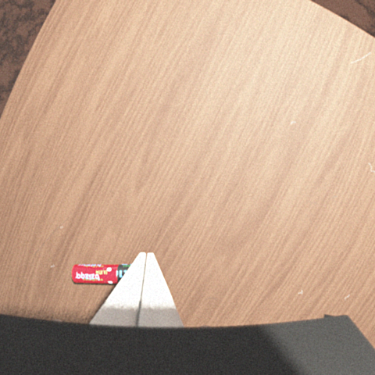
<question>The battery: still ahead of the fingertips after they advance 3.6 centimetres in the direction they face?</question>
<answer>yes</answer>
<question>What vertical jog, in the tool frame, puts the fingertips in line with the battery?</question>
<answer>down 4.4 centimetres</answer>
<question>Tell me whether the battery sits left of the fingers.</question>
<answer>yes</answer>
